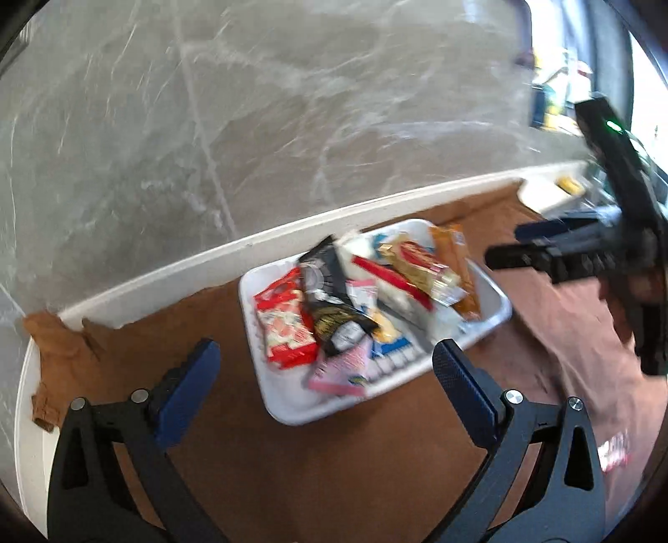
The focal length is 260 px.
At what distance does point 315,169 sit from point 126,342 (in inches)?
14.72

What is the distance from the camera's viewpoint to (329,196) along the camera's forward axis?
35.8 cm

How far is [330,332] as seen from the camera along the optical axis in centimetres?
24.9

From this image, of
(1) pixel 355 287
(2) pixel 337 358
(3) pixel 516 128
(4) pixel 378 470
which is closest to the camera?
(4) pixel 378 470

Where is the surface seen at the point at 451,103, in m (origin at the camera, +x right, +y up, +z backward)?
(0.199, 0.274, -0.324)

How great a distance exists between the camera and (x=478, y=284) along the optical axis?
0.30m

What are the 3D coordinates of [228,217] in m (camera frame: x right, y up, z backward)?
(-0.133, 0.071, -0.321)

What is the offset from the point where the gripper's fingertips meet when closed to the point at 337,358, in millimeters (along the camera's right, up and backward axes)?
(8, -48, -108)

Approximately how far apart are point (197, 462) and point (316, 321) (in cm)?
20.0

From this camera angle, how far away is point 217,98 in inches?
8.69

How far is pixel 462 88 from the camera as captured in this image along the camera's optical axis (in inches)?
12.21

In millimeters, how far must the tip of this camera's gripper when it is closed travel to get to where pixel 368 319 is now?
136

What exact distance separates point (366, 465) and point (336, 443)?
35 mm

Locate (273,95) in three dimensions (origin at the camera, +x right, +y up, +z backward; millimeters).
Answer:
(-64, 202, -244)

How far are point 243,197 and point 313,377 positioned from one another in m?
0.23

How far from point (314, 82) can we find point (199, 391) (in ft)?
1.05

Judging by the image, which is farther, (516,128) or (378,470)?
(516,128)

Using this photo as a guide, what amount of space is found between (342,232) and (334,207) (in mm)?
40

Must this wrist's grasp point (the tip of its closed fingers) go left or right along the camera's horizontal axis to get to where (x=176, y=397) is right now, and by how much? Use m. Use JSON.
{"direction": "left", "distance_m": 0.049}

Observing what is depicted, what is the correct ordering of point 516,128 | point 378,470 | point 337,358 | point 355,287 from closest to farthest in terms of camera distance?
point 378,470 → point 337,358 → point 355,287 → point 516,128

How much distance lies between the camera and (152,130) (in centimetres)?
20.8

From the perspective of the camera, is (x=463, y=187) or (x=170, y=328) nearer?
(x=170, y=328)

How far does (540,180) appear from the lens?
530 millimetres

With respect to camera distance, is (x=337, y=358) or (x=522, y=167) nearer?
(x=337, y=358)

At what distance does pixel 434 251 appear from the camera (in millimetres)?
346

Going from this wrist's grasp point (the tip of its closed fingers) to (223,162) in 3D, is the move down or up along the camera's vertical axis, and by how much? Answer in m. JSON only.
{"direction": "up", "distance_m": 0.165}

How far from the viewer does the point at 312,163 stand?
31.9 cm
